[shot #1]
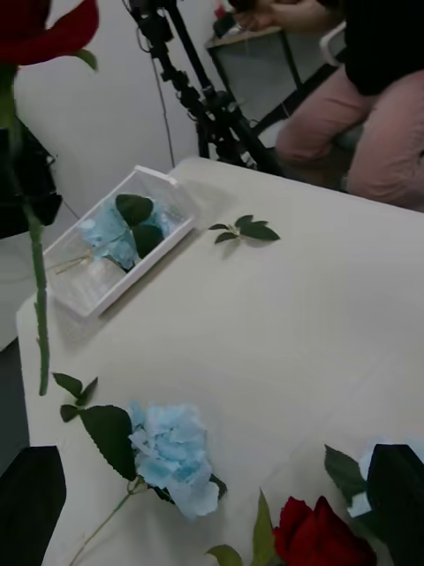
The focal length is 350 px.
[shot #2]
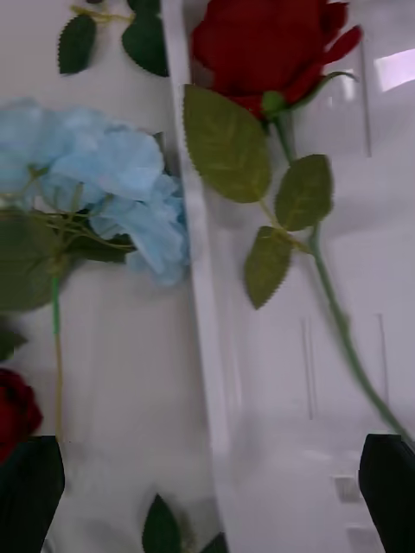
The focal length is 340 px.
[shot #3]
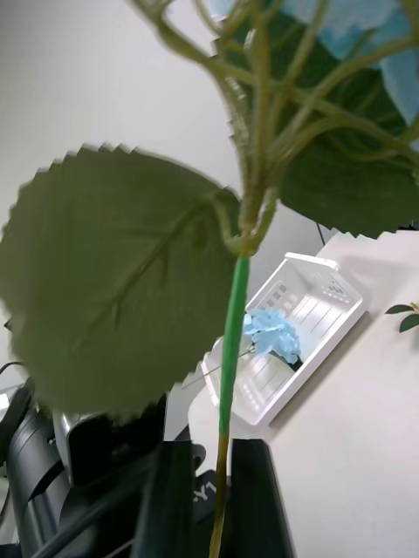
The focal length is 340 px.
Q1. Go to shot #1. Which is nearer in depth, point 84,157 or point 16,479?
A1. Point 16,479.

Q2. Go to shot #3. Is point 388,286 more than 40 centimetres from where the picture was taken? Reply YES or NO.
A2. YES.

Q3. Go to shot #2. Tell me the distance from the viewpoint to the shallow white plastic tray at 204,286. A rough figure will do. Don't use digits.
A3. Twenty-two centimetres.

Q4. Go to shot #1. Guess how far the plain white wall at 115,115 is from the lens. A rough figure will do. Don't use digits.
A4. Two hundred seventeen centimetres.

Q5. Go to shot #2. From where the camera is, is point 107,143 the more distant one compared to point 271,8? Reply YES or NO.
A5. YES.

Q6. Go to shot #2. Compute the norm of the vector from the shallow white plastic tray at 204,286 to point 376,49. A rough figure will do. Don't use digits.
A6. Eighteen centimetres.

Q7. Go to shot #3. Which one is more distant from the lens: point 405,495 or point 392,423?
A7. Point 392,423.

